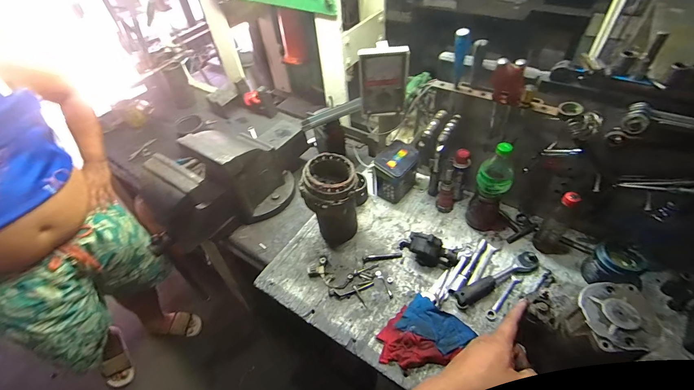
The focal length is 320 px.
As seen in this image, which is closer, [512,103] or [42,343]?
[512,103]

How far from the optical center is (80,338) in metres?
1.09

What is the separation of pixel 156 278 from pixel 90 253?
1.305 ft

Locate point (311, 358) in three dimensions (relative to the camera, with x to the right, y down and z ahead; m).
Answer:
(-0.153, 0.705, 1.393)

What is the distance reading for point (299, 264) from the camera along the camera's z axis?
0.89m

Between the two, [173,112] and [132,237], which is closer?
[132,237]

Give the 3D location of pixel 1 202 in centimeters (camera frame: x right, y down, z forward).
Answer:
(-88.4, 2.0, 82.9)

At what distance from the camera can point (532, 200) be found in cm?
87.5

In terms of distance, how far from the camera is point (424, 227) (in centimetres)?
93.4

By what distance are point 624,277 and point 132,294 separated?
5.946ft

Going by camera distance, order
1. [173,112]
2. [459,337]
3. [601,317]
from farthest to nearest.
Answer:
[173,112] → [459,337] → [601,317]

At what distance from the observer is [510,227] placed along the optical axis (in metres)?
0.89

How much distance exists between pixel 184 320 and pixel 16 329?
775 mm

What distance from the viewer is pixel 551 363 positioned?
499 mm

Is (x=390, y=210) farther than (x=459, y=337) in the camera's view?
Yes

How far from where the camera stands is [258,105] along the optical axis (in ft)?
4.76

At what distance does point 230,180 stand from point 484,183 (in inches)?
25.77

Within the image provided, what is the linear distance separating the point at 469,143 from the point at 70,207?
122.5cm

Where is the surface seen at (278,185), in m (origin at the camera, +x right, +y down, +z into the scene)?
(-0.226, -0.033, 1.071)

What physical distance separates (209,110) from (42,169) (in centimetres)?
68.8

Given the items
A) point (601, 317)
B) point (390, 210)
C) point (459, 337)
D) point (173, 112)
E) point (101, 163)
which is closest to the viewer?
point (601, 317)

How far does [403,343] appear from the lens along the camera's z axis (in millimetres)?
699

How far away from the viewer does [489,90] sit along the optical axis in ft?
2.43
